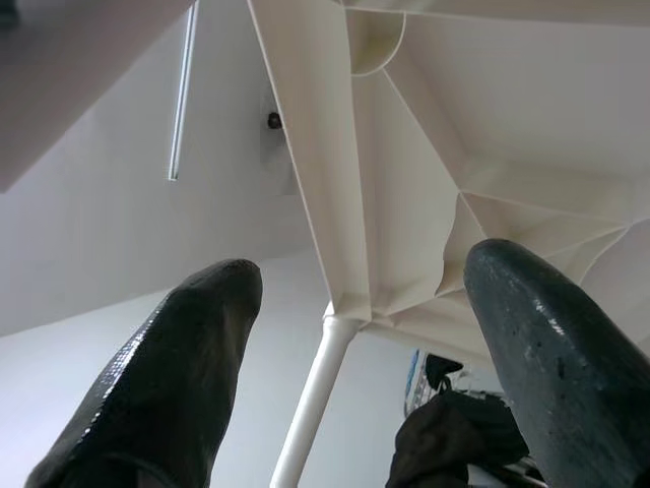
Input: Are the camera and the spot at <508, 261> separated by more than 11 cm? True or false?
Output: false
Input: Are the camera and the spot at <177, 384> separated by more than 3.6 cm? True or false?
Output: true
Input: Are the camera and the spot at <205, 362> separated by more than 5 cm? True or false?
Output: true
Input: Are the camera and the spot at <495, 268> separated by more than 6 cm? True or false?
Output: true
